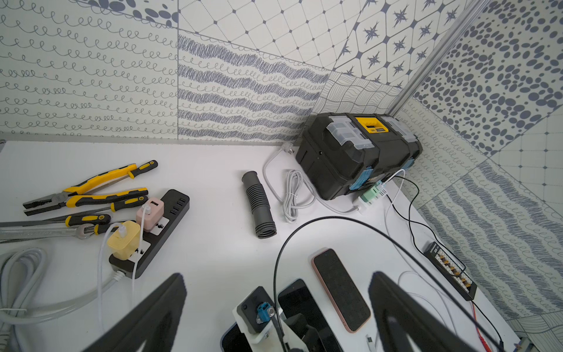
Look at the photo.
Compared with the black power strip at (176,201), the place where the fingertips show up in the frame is lower.
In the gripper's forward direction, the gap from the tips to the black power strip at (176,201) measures 282 mm.
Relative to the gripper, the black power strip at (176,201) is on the left.
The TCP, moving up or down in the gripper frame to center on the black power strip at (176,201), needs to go 151 mm down.
